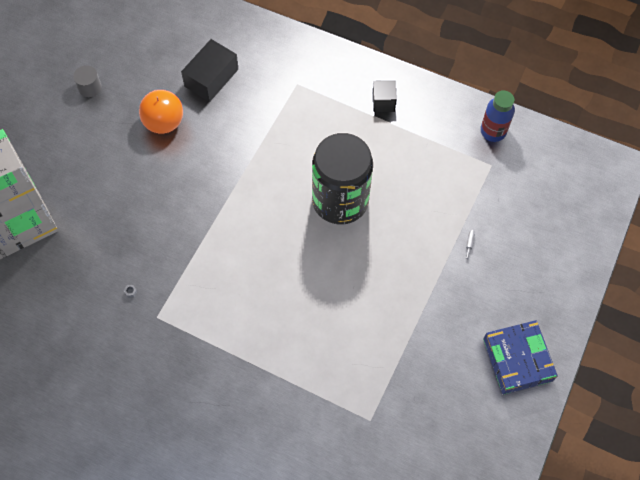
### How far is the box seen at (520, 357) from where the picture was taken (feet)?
4.3 feet.

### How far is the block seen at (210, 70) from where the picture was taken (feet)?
4.9 feet.

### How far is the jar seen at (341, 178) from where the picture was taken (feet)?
4.3 feet.

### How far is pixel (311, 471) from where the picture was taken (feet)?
4.2 feet.

